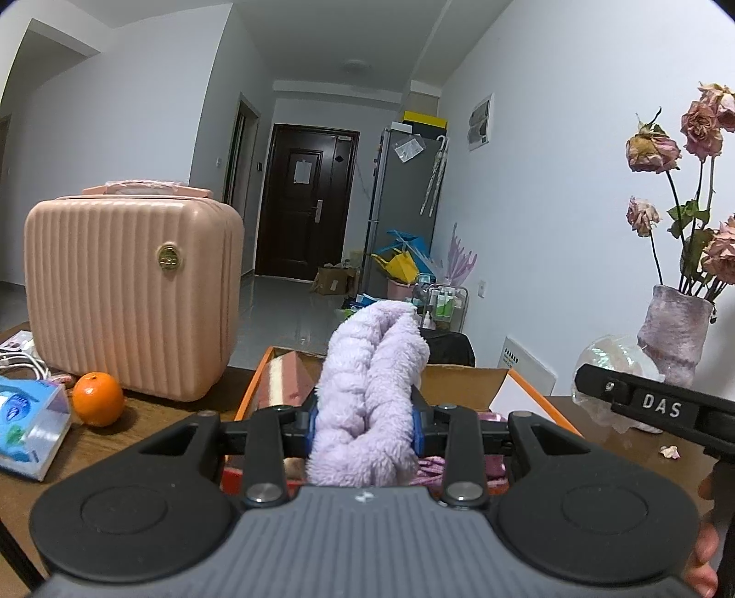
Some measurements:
Operator: Find a pink ribbed suitcase. Give the pixel, then the depth in inches.
Robot: (133, 295), 12.2 inches
Operator: i need the depth for the surface at (125, 402)
Report lengths in inches. Just the number.
Robot: 13.2
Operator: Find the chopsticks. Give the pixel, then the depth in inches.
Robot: Not in view.
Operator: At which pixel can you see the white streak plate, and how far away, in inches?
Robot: White streak plate not visible.
Operator: Which would the camera see as farther away: the surface at (547, 59) or the surface at (185, 505)?
Robot: surface at (547, 59)
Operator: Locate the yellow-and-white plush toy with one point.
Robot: Not in this picture.
Operator: Looking at this photo, what's the depth of the fluffy lilac cloth in inches? Just the number.
Robot: 4.9
